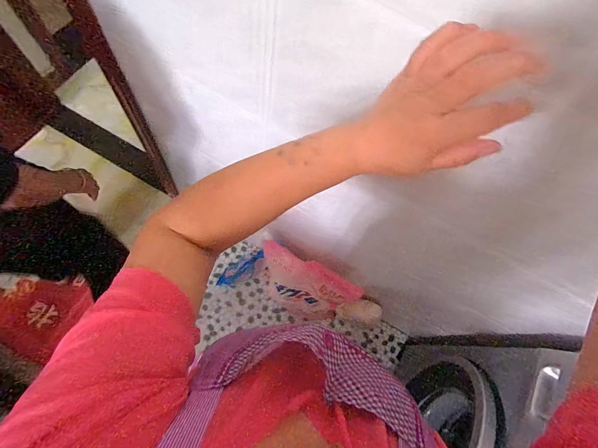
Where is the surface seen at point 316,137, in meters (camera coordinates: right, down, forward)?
(0.016, -0.081, 0.296)

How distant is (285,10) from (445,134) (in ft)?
0.972

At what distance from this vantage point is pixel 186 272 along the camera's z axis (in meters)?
0.303

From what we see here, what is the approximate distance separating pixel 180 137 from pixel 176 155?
0.070 m

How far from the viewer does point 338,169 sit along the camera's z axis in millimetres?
299

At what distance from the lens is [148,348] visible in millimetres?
268

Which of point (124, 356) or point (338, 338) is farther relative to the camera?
point (338, 338)

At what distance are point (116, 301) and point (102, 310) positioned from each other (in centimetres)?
1.1

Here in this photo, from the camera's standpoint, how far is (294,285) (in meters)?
1.222

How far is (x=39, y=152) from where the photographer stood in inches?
52.62

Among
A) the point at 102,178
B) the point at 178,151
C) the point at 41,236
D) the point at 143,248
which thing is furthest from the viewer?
the point at 102,178

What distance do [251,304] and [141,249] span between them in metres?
1.037

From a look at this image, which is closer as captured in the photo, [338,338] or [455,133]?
[455,133]

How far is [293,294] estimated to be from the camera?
119.7cm

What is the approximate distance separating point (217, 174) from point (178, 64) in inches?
16.95

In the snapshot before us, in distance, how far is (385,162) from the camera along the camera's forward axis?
0.281 m

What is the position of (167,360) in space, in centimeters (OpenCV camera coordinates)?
(-11.6, 12.0, 27.7)

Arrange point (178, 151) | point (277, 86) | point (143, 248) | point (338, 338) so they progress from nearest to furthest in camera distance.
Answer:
point (143, 248)
point (338, 338)
point (277, 86)
point (178, 151)

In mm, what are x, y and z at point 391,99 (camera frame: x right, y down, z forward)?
(76, -103, 259)

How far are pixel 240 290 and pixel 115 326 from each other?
107.9 cm

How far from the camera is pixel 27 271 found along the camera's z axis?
67.1 centimetres

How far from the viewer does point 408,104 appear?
0.830ft

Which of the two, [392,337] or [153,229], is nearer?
[153,229]
